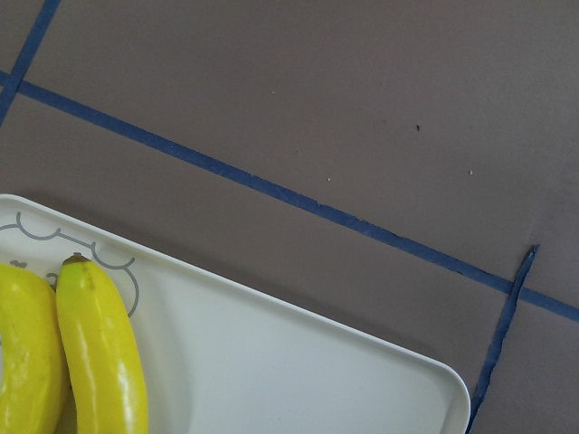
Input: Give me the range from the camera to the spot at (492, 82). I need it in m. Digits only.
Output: 0.33
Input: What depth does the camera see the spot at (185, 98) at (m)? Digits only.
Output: 0.31
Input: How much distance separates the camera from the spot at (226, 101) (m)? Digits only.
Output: 0.31
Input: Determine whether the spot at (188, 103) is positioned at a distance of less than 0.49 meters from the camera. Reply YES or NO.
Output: YES
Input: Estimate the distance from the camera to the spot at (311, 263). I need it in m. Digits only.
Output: 0.31
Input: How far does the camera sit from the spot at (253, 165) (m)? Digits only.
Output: 0.31
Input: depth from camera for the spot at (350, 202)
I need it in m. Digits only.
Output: 0.32
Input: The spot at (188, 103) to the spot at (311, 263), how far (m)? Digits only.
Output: 0.15
